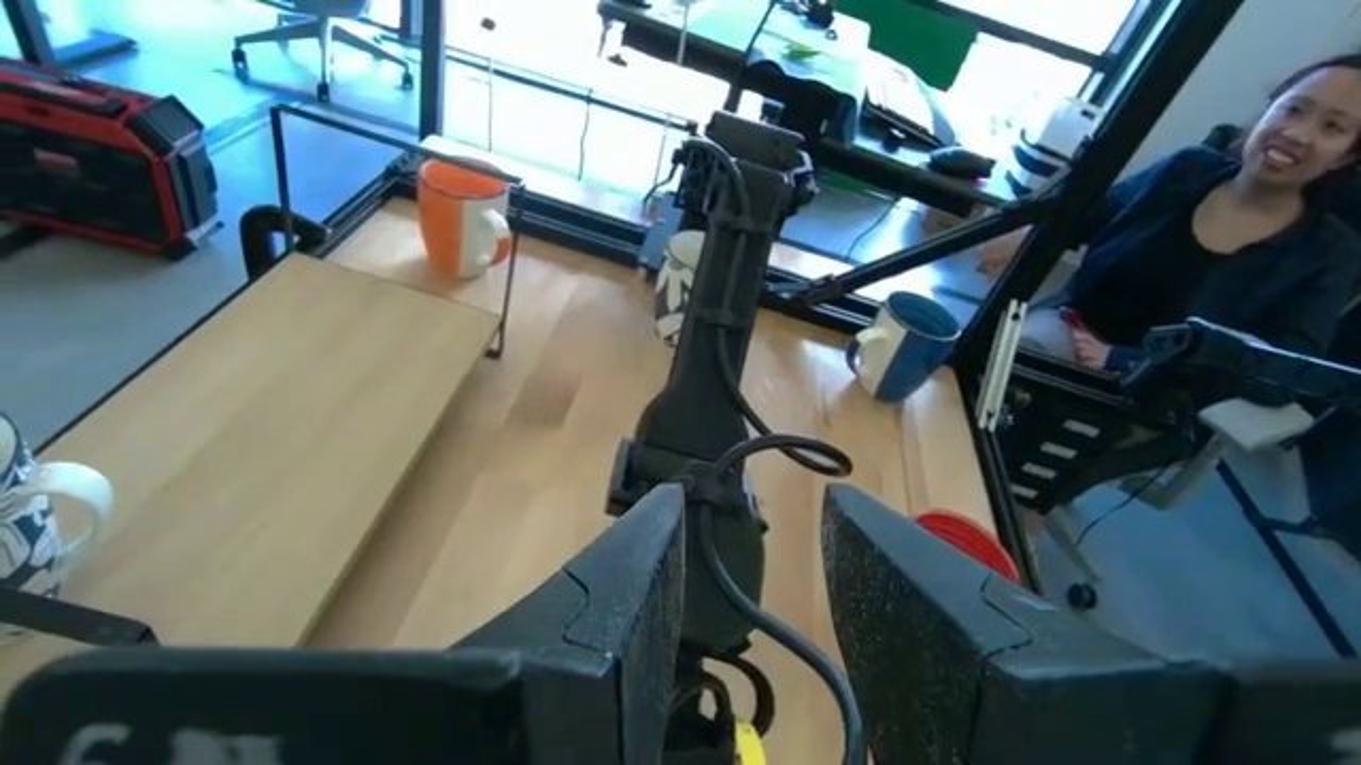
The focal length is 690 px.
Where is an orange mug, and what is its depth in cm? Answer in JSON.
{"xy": [460, 194], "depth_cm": 65.3}
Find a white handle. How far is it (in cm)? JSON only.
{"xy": [64, 479], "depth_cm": 30.4}
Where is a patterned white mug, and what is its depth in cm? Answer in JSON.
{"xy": [39, 559], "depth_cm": 32.0}
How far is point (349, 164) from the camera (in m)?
2.400
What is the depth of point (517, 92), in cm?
285.0
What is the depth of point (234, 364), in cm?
50.1
